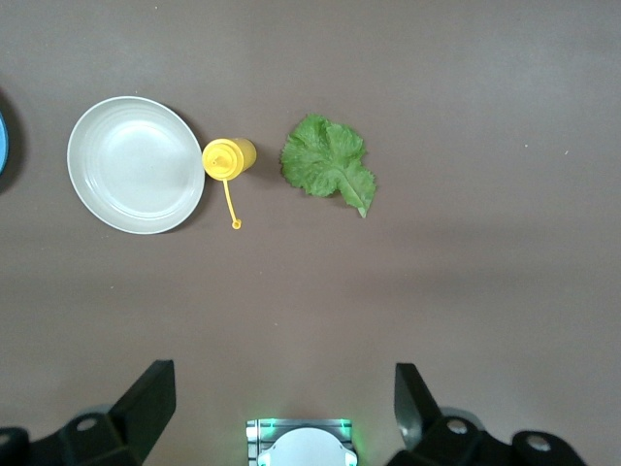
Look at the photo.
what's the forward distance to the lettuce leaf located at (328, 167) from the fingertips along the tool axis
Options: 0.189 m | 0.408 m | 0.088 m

0.408 m

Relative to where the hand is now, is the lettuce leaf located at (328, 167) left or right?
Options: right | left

right

